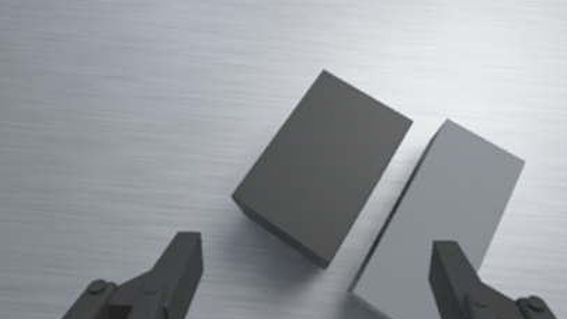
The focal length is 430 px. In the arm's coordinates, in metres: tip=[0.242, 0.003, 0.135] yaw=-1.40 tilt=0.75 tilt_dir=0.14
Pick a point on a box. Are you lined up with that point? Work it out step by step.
Box: pixel (322, 167)
Going straight down, the gripper lands at: (311, 273)
Error right in the picture ≈ 0.004 m
Error up in the picture ≈ 0.051 m
Picture right, in the arm's axes = (cos(yaw), sin(yaw)) = (cos(-1.40), sin(-1.40)) = (0.170, -0.985)
Picture up, in the arm's axes = (-sin(yaw), cos(yaw)) = (0.985, 0.170)
Move = error right * picture right + error up * picture up = 0.004 * (0.170, -0.985) + 0.051 * (0.985, 0.170) = (0.051, 0.005) m
Goal = tip + move = (0.242, 0.003) + (0.051, 0.005) = (0.293, 0.008) m
Length of the move = sqrt(0.051^2 + 0.005^2) = 0.051 m
Lined up (within 0.02 m)? 0.051 >= 0.02, so no
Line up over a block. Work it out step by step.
Block: pixel (431, 210)
Going straight down, the gripper lands at: (311, 273)
Error right in the picture ≈ 0.068 m
Error up in the picture ≈ 0.033 m
Picture right, in the arm's axes = (cos(yaw), sin(yaw)) = (cos(-1.40), sin(-1.40)) = (0.170, -0.985)
Picture up, in the arm's axes = (-sin(yaw), cos(yaw)) = (0.985, 0.170)
Move = error right * picture right + error up * picture up = 0.068 * (0.170, -0.985) + 0.033 * (0.985, 0.170) = (0.044, -0.061) m
Goal = tip + move = (0.242, 0.003) + (0.044, -0.061) = (0.286, -0.058) m
Length of the move = sqrt(0.044^2 + (-0.061)^2) = 0.075 m
Lined up before moving (within 0.02 m)? 0.075 >= 0.02, so no
